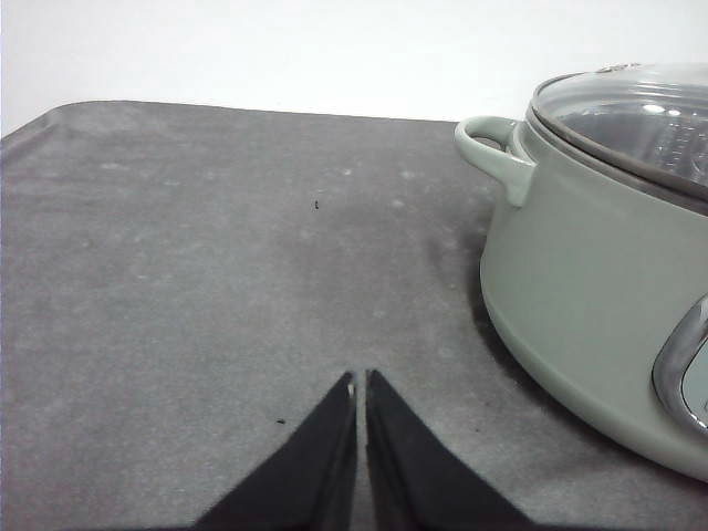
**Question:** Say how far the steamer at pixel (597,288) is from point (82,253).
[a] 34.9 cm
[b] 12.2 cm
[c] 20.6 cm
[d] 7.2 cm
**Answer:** a

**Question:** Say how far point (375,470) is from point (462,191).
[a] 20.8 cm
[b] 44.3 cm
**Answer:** b

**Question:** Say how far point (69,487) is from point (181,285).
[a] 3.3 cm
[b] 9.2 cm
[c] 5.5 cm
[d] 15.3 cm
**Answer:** d

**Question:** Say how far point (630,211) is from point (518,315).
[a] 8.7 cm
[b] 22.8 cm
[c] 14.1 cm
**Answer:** a

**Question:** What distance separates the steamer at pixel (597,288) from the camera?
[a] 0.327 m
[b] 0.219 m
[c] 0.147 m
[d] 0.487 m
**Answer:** b

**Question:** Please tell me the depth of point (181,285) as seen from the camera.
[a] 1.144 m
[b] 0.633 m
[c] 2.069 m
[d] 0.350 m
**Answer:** d

